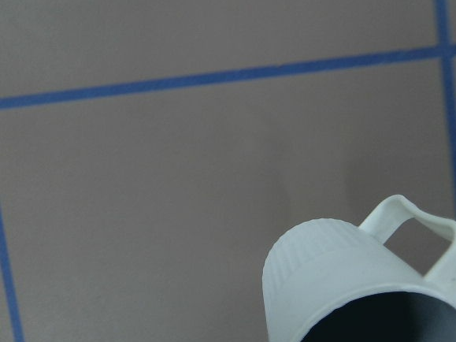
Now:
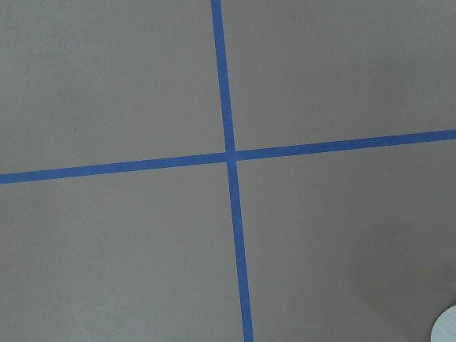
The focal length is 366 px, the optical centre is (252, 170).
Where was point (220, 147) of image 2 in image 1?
out of view
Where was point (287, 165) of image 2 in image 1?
[44, 111]
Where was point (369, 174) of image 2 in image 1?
[137, 120]
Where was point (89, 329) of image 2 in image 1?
out of view
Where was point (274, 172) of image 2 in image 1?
[29, 119]
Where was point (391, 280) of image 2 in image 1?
[166, 246]
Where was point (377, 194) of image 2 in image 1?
[147, 144]
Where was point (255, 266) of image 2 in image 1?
[15, 229]
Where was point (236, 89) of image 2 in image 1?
out of view
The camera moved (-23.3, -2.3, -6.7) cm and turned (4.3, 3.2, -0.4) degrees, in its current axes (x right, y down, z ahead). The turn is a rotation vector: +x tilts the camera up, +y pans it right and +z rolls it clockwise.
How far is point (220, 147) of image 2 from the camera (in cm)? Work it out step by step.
Same point in image 1: out of view, so can't triangulate
Estimated depth ~ 37.7 cm
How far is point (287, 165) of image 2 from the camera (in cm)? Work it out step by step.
Same point in image 1: (44, 111)
Lens distortion: small
With the camera's turn undone = (44, 111) rotated by (-4.3, -3.2, 0.4) degrees = (19, 136)
Parallax in x = 19 - 287 = -268 px
Pixels from centre = 19 - 252 = -233 px
Depth = (focal length * move right - pixels from centre * move ahead) / parallax = (366 * (-23.3) - (-233) * (-6.7)) / (-268) = (-8527.8 - 1561.1) / (-268) = -10088.9 / (-268) = 37.6 cm
